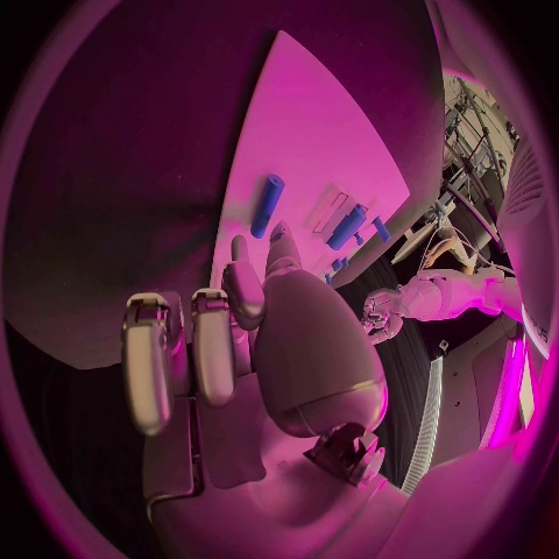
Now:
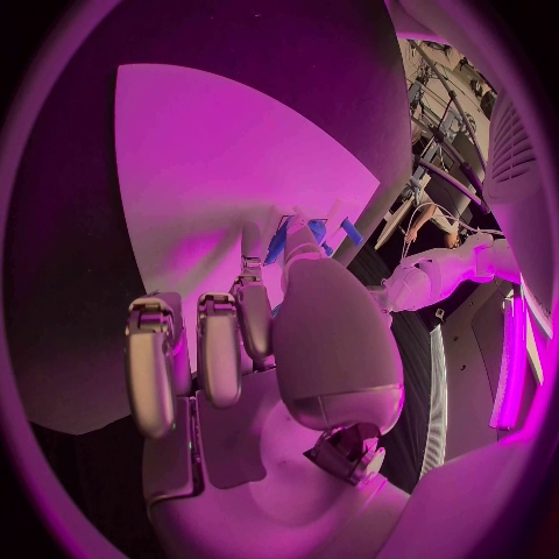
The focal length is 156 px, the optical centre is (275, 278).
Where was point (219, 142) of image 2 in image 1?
[318, 117]
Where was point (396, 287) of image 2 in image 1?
[410, 293]
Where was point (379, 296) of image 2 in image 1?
[393, 299]
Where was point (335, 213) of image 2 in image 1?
[373, 208]
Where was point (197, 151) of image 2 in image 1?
[304, 117]
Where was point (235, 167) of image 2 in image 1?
[321, 140]
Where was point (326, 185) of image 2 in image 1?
[371, 180]
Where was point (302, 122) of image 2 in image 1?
[368, 125]
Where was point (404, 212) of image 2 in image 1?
[425, 234]
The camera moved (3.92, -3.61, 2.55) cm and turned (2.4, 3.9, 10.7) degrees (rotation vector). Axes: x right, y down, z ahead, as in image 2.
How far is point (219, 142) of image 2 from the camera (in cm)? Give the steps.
Match in image 1: (318, 117)
Lens distortion: too large to triangulate
Depth by eye ≈ 7.1 cm
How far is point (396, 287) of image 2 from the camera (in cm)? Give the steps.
Match in image 1: (410, 293)
Lens distortion: too large to triangulate
Depth by eye ≈ 33.4 cm
